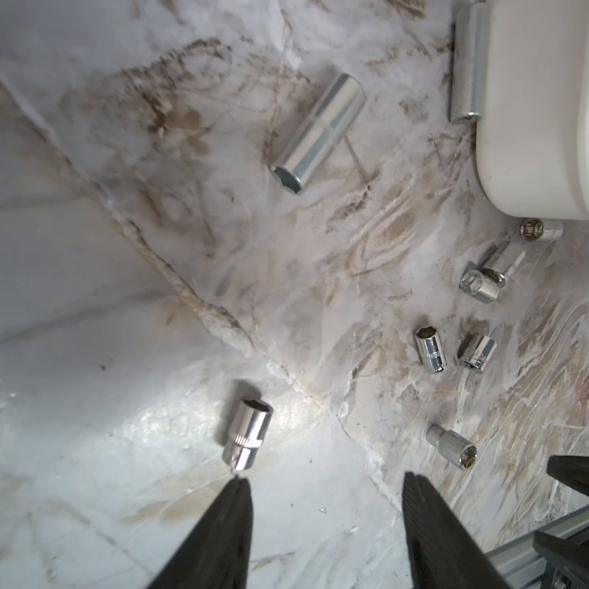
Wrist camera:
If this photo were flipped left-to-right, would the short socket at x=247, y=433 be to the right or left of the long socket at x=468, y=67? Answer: right
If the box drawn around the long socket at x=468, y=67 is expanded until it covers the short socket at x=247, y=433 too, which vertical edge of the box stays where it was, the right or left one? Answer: right
